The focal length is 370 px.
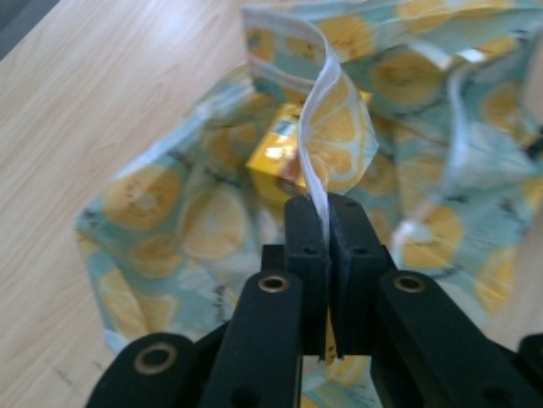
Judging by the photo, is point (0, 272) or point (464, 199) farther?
point (0, 272)

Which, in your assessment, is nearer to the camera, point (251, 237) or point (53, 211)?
point (251, 237)

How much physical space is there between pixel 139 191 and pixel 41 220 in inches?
6.41

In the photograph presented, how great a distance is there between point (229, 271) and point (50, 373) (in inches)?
6.06

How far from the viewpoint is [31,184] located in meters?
0.333

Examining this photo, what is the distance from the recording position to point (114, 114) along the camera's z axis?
349 mm

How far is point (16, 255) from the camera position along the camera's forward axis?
308mm

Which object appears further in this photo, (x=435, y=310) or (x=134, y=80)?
(x=134, y=80)

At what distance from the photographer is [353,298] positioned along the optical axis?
3.09 inches

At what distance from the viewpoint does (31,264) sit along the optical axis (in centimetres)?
30.4

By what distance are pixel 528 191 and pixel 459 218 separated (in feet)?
0.124

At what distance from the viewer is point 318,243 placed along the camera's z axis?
8.4 centimetres

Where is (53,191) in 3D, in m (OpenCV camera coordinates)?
(-0.191, -0.011, 0.327)

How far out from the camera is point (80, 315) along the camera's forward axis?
0.925 feet

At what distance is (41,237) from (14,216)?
0.036 meters

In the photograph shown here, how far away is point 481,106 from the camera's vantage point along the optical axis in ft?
0.633

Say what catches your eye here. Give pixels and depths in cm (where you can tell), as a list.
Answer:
- lemon-print wrapping (330,128)
- yellow box (274,157): 18.5 cm

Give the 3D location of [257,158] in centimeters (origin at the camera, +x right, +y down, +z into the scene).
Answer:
(-0.7, -2.3, 18.6)
